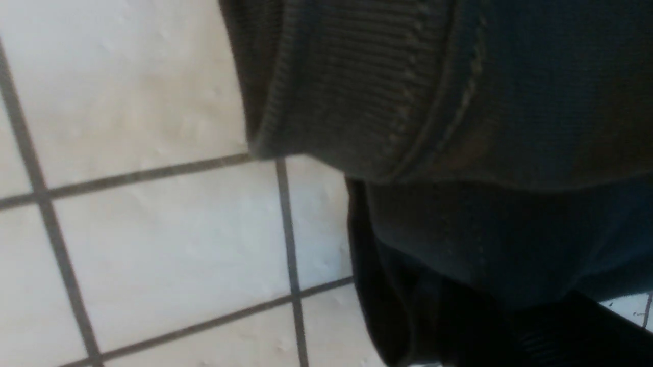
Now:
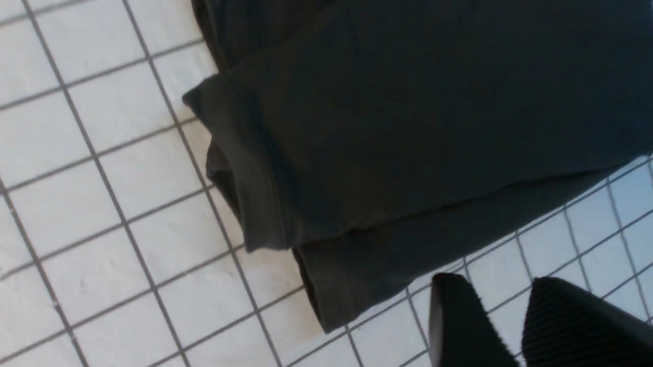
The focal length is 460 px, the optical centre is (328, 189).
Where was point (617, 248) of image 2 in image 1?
out of view
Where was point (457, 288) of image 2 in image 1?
on the gripper
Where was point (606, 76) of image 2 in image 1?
out of view
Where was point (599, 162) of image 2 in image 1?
out of view
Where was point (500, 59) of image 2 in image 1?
out of view
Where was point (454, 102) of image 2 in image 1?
out of view
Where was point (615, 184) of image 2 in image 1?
out of view
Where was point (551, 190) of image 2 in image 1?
out of view
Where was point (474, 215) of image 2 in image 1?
out of view
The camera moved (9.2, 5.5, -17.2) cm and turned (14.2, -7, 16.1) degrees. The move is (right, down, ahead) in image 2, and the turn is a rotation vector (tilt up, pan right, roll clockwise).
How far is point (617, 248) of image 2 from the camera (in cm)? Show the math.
Same point in image 1: out of view, so can't triangulate
Estimated depth ≈ 37.6 cm
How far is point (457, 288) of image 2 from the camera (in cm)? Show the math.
Same point in image 1: it moves with the camera, so can't triangulate
Estimated depth ≈ 10.6 cm
